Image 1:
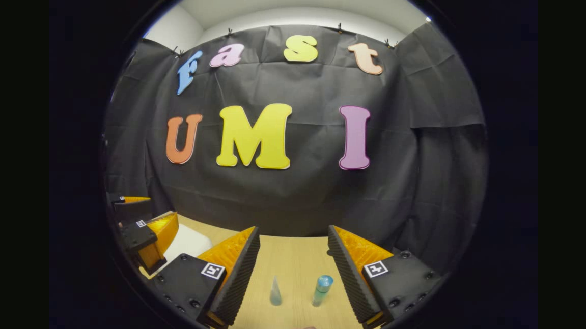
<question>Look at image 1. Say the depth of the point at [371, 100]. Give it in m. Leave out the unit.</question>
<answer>0.747</answer>
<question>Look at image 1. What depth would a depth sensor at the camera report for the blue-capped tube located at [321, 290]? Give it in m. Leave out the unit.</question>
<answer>0.279</answer>
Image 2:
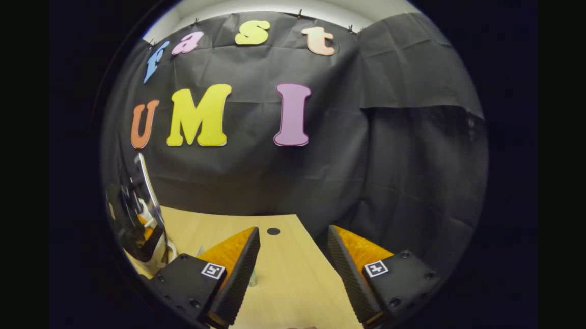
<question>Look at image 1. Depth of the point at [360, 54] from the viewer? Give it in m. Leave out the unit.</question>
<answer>0.746</answer>
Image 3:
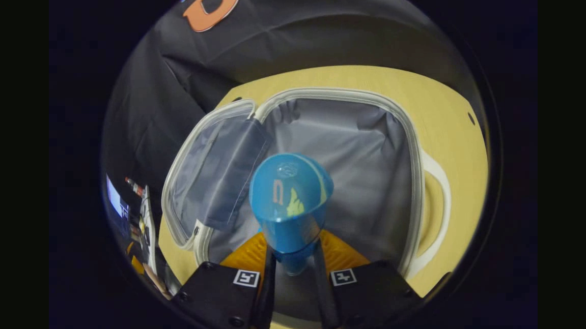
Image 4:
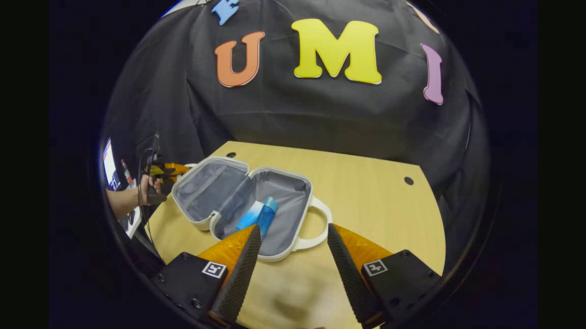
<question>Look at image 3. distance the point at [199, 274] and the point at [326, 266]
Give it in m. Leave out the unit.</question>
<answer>0.074</answer>
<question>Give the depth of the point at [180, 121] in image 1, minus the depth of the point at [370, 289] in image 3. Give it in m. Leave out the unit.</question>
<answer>0.758</answer>
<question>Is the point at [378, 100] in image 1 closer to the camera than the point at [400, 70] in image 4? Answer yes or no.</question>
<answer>No.</answer>
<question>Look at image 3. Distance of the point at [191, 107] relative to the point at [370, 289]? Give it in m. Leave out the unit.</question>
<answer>0.713</answer>
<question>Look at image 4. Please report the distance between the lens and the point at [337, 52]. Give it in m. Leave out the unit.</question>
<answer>0.544</answer>
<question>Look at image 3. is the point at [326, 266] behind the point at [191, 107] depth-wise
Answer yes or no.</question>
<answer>No.</answer>
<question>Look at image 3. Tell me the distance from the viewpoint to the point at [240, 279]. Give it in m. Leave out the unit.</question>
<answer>0.062</answer>
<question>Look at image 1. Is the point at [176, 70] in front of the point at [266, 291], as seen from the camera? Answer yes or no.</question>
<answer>No.</answer>
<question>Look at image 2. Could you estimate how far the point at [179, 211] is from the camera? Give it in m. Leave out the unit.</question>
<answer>0.703</answer>
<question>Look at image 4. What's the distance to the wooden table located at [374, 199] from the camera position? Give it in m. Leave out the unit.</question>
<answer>0.516</answer>
